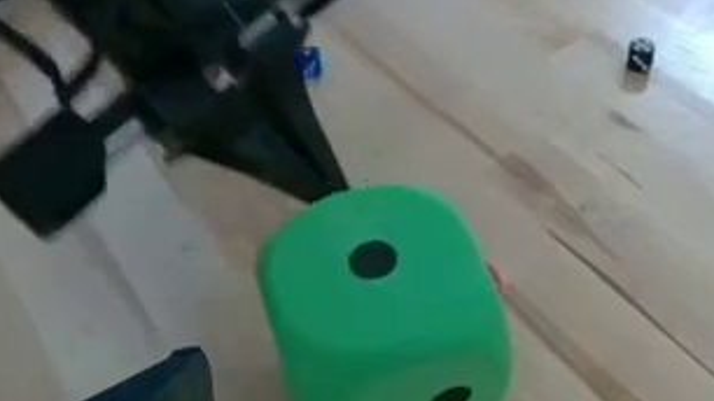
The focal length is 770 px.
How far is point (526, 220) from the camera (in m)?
0.378
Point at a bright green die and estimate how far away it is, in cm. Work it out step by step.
Position in the image: (379, 287)
Endpoints: (284, 354), (494, 284)
Apparent size = sqrt((494 - 284)**2 + (354 - 284)**2) = 221 px
Real size ~ 7.4 cm
Distance from the camera = focal length * real size / apparent size = 770 * 7.4 / 221 = 25.8 cm
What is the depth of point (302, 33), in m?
0.300
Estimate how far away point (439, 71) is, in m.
0.452
